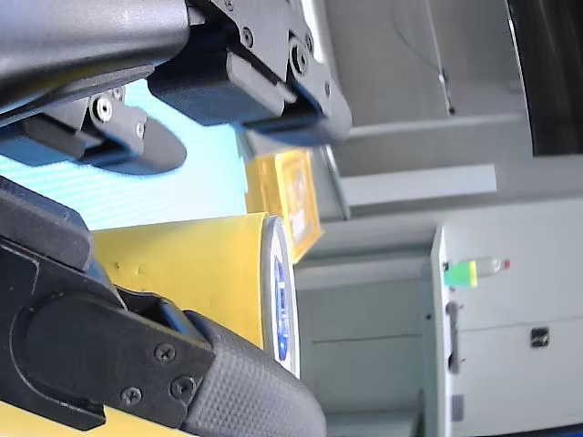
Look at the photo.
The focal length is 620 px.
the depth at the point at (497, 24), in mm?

Approximately 2143mm.

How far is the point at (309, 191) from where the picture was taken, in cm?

192.0cm or so.

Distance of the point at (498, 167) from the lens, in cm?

I'd estimate 230.3cm.

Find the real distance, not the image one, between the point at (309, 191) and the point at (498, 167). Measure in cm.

I get 93.0cm.

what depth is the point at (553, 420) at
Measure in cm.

Roughly 206.1cm from the viewpoint.

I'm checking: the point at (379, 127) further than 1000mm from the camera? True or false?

true

